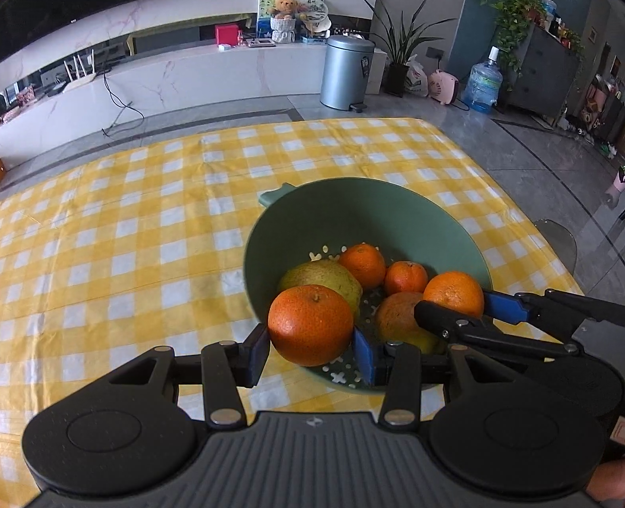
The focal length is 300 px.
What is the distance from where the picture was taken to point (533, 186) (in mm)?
1305

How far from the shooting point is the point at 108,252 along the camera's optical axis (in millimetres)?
289

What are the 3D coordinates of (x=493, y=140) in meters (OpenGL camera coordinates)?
(1.191, 0.754, -1.584)

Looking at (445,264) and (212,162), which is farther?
(212,162)

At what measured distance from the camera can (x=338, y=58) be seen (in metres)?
1.27

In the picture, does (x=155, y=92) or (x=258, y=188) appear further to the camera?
(x=155, y=92)

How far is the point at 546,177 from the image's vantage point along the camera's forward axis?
1.43 m

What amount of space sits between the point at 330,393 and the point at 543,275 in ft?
1.14

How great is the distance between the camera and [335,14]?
1.42m

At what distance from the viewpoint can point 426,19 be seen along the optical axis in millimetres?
1517

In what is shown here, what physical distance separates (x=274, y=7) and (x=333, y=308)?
1.83 meters

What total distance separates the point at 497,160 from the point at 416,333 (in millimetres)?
1668

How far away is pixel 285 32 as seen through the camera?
1338 millimetres

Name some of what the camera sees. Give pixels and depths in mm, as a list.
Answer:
- colander (352, 210): 291 mm

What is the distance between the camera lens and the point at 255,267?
0.700 ft

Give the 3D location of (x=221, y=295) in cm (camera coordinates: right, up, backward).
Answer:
(-8.7, -4.0, -27.2)

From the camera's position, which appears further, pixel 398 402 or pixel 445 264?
pixel 445 264
